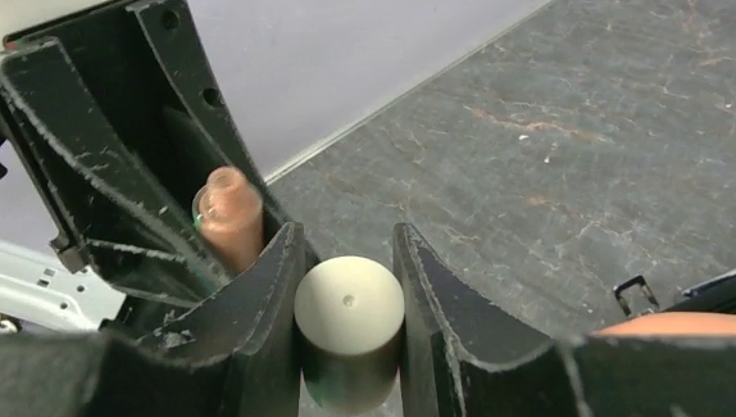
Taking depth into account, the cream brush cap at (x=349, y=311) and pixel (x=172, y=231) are 10 cm apart.
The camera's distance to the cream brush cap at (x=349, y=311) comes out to 11 cm.
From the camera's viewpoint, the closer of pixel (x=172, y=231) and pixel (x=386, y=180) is pixel (x=172, y=231).
